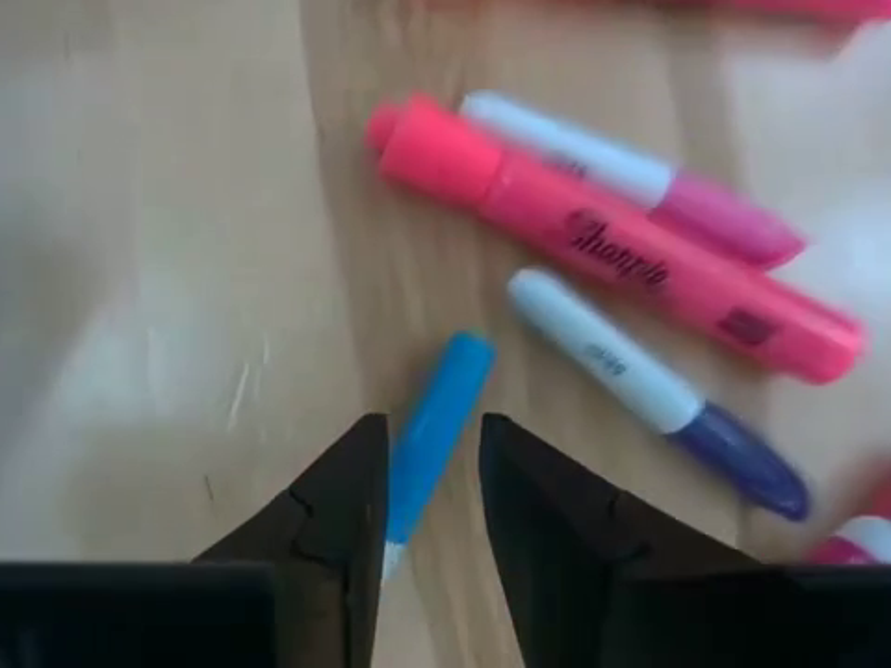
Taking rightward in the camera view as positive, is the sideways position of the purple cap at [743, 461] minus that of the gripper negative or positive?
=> positive
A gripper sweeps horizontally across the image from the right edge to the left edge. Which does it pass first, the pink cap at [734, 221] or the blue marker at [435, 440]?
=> the pink cap
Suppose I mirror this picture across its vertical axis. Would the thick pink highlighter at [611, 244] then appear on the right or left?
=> left
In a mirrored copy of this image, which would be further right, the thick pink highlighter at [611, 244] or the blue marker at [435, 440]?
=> the blue marker
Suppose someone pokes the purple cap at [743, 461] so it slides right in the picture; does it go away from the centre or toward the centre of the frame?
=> away from the centre
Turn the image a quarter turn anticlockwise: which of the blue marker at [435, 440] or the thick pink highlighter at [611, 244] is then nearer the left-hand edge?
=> the thick pink highlighter
